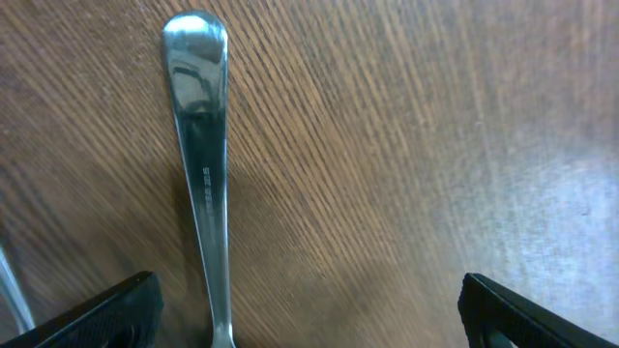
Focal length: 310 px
Input: Is distance camera to the surface at (459, 159) smaller than 30 cm? Reply YES or NO.
Output: YES
Input: Kindly provide the distance between the surface at (531, 147) and the surface at (344, 262). (in cm)
Output: 8.5
Input: Quick one: the surface at (344, 262) or the surface at (114, 131), which is farther out from the camera?
Output: surface at (344, 262)
Input: quick q: the surface at (551, 94) farther from cam than the surface at (36, 314)? Reply YES or NO.
Output: NO
